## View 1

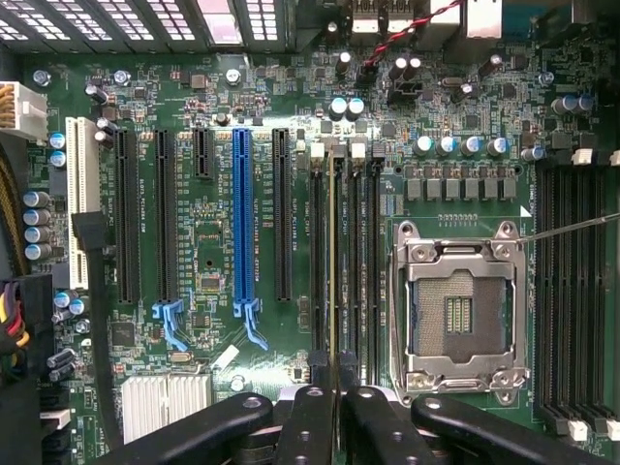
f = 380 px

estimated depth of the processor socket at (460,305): 0.208 m
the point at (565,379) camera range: 0.210 m
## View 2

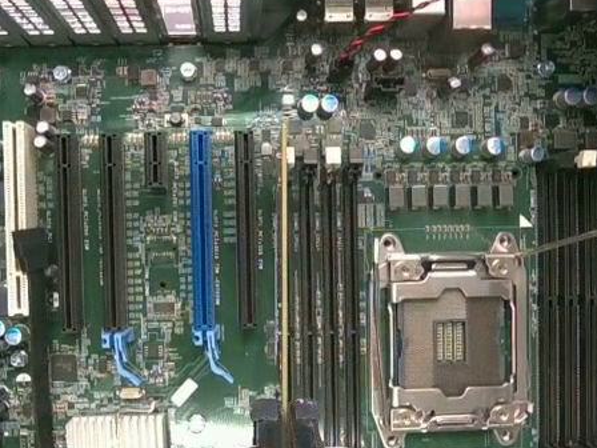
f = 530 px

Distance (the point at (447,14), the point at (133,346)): 0.202 m
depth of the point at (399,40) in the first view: 0.197 m
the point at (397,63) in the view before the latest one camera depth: 0.193 m
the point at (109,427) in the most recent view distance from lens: 0.227 m
